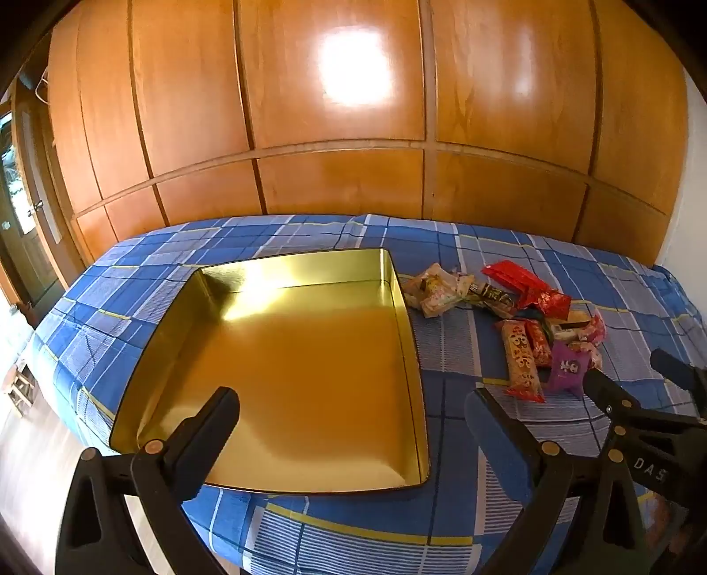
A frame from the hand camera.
the depth at the gold tin box seen at (309, 376)? Use centimeters. Number only.
26.3
From the camera, how far is the spot at pixel (345, 232)? Use centimeters. Number only.
47.7
Compute the depth of the spot at pixel (449, 188) in camera coordinates. Use centimeters. Number only.
49.8
I want to know how far the spot at pixel (363, 384) is from the camera. Use centimeters. Number only.
25.3
